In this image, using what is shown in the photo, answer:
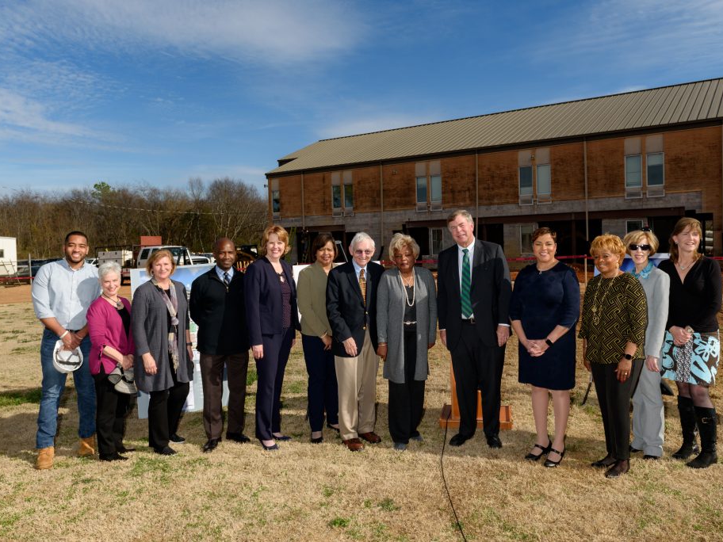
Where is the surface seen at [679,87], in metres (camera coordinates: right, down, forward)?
(17.95, -10.35, 29.50)

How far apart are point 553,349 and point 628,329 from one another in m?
0.64

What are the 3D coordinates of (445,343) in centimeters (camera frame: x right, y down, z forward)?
(83, 71, 522)

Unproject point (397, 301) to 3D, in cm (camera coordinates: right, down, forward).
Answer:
(35, 29, 506)

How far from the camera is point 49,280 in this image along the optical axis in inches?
193

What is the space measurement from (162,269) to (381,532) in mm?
3009

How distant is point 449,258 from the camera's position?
16.9 ft

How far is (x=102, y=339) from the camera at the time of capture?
4810 mm

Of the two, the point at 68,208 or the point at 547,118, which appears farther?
the point at 68,208

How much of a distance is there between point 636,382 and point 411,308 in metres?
2.06

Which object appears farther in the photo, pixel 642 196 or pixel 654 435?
pixel 642 196

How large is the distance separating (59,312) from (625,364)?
494 cm

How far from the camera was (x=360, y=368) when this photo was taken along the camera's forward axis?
17.3 ft

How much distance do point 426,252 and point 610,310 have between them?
29.6 meters

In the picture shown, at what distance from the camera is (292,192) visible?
38972 mm

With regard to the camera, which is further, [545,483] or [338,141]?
[338,141]

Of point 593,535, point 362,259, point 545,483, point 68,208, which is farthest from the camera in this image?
point 68,208

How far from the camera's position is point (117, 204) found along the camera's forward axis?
246 feet

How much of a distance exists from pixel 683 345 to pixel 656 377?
37 centimetres

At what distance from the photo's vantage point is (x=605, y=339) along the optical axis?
4.35m

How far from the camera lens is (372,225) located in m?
35.4

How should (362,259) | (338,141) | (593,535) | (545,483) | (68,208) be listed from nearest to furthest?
(593,535), (545,483), (362,259), (338,141), (68,208)

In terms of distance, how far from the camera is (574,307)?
4.53 meters
